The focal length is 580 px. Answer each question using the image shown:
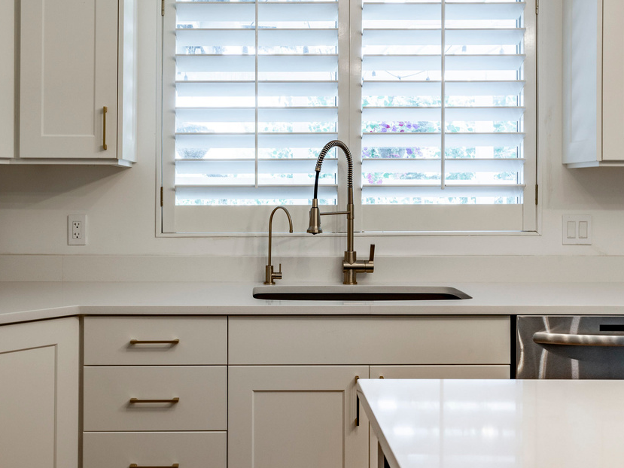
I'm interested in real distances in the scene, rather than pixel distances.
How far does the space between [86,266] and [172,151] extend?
0.57m

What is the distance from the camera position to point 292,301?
1.84 metres

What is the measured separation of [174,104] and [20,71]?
557mm

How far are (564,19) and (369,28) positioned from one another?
0.78m

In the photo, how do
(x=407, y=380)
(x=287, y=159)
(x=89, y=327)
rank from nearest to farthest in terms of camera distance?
(x=407, y=380) < (x=89, y=327) < (x=287, y=159)

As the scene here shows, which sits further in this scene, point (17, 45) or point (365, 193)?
point (365, 193)

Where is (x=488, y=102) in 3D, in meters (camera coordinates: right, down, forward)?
(0.71, -0.52, 2.35)

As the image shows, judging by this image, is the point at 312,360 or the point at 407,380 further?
the point at 312,360

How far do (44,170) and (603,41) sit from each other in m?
2.12

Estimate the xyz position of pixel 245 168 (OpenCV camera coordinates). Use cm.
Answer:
(-26, -26, 230)

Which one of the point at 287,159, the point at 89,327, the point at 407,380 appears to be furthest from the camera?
the point at 287,159

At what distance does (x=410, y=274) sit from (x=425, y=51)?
0.89 metres

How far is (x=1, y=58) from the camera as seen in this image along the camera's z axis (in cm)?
195

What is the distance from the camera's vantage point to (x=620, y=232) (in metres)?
2.38

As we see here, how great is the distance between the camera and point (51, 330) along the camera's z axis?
1.65 m

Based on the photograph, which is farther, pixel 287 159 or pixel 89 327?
pixel 287 159

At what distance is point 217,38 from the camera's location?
229 centimetres

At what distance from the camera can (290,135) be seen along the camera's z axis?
7.52 feet

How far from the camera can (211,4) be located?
2.29m

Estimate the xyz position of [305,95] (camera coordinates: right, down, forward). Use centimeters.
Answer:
(-3, -55, 231)

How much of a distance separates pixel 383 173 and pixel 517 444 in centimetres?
170

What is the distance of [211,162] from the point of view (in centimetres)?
228

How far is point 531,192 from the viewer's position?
2.36 m
